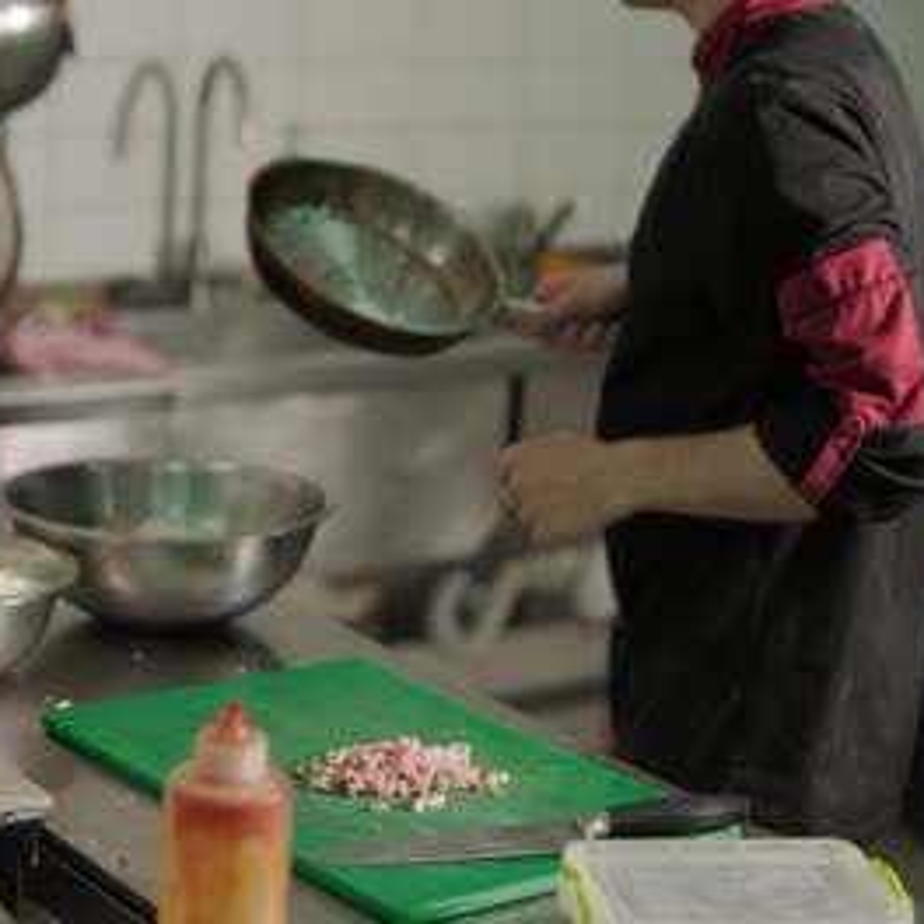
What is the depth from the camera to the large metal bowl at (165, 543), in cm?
199.5
